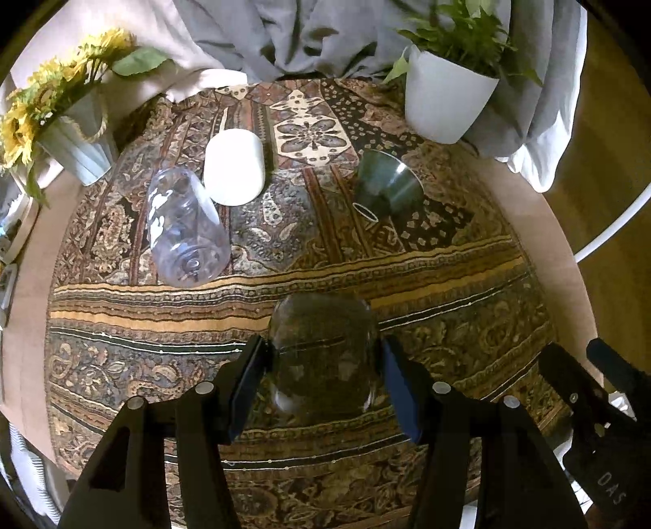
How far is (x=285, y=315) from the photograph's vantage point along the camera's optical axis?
0.119 m

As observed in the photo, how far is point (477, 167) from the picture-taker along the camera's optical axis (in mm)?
326

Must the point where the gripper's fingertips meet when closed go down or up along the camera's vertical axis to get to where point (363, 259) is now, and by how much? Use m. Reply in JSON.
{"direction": "up", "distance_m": 0.051}

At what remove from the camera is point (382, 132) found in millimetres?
338

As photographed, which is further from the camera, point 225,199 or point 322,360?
point 225,199

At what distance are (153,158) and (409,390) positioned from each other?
440 mm

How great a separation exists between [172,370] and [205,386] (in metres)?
0.150

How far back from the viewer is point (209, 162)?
21.7 centimetres

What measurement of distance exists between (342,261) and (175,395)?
0.200 m

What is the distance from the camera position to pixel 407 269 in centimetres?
23.6

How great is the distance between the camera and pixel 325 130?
1.084ft

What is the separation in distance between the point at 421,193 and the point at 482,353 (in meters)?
0.171

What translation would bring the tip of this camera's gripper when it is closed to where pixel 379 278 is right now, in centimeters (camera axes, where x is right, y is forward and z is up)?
(5.4, 10.0, 3.2)

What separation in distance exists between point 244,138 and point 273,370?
23.0 cm

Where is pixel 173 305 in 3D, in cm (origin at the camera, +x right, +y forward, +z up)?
(-14.3, 20.9, -2.9)

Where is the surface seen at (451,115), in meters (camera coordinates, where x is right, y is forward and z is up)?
(0.194, 0.284, 0.242)

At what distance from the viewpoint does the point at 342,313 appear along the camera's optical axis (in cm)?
11.5

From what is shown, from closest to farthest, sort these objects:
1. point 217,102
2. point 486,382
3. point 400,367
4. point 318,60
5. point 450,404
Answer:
1. point 450,404
2. point 400,367
3. point 486,382
4. point 318,60
5. point 217,102

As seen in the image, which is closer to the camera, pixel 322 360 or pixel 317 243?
pixel 322 360

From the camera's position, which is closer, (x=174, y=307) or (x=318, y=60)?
(x=174, y=307)

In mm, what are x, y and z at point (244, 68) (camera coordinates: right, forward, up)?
(-149, 338, 395)

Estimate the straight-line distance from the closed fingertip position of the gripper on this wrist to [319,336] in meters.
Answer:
0.023

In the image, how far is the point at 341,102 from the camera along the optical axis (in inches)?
14.83

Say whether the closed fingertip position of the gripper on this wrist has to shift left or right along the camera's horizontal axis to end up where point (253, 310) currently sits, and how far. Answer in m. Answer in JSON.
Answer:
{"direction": "left", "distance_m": 0.060}

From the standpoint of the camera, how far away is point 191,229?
17.1 centimetres

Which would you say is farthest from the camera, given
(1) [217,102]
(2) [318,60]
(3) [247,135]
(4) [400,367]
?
(1) [217,102]

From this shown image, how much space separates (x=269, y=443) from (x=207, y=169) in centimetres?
25.8
